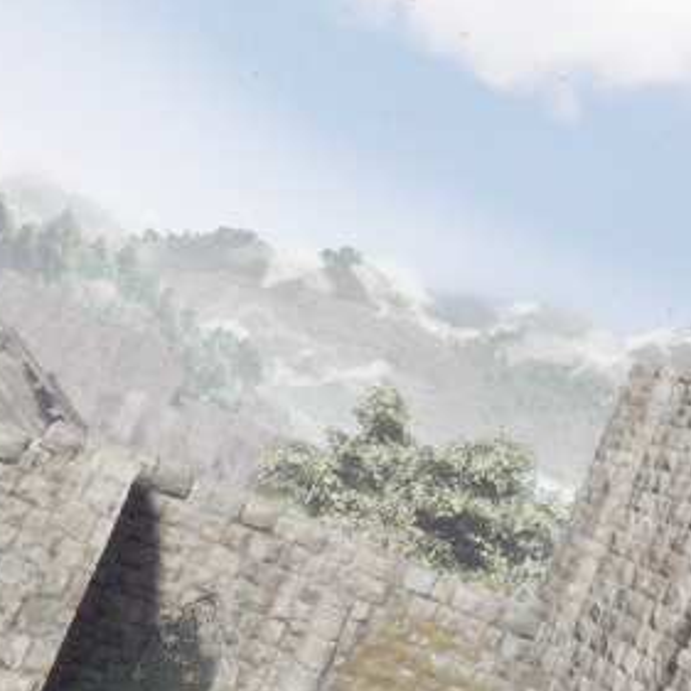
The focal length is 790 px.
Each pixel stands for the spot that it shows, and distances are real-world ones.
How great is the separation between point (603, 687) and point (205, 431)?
2516 inches

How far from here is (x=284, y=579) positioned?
47.6 feet

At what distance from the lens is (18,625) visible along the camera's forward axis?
35.4 feet

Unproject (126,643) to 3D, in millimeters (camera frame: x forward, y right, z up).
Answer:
(13906, -3892, -5417)

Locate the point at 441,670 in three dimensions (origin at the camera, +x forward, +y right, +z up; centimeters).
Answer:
(1521, 196, -663)

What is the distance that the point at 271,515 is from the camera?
568 inches

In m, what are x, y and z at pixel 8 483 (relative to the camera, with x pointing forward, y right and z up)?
(13.51, -5.64, -2.42)

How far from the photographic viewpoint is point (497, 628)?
1548cm

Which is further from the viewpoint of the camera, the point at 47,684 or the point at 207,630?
the point at 207,630

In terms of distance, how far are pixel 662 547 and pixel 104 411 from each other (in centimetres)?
6297

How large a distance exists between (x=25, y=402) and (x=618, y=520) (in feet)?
89.0

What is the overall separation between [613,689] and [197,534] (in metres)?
8.14

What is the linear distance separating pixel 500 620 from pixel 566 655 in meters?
1.55

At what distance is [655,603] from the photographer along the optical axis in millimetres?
13608

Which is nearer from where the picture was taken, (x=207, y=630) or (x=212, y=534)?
(x=212, y=534)

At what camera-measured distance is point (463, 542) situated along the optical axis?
2482 cm

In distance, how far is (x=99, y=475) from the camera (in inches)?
485

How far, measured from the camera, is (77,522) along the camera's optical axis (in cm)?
1157

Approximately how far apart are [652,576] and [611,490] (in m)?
2.29

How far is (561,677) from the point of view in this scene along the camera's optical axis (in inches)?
597
